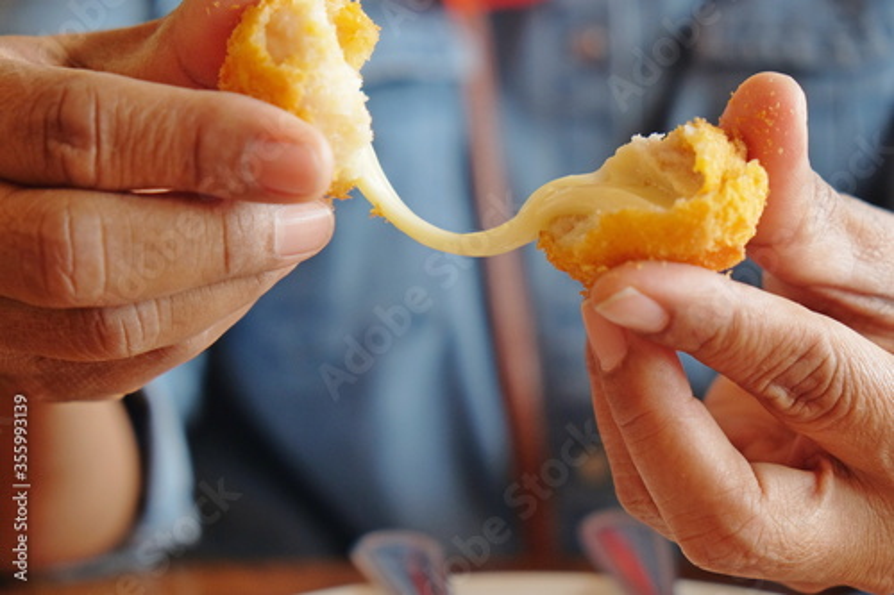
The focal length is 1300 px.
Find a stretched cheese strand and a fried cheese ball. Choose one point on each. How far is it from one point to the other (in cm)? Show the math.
Stretched cheese strand: pixel (501, 234), depth ≈ 23.3 cm
Fried cheese ball: pixel (664, 206), depth ≈ 22.2 cm
Gap across the image ≈ 2.8 cm
Depth gap = 23.3 - 22.2 = 1.1 cm
Distance = √(gap across the image² + depth gap²) = √(2.8² + 1.1²) = 3.0 cm
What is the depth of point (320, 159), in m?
0.206
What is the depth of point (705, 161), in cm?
21.6
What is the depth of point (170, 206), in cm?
21.4
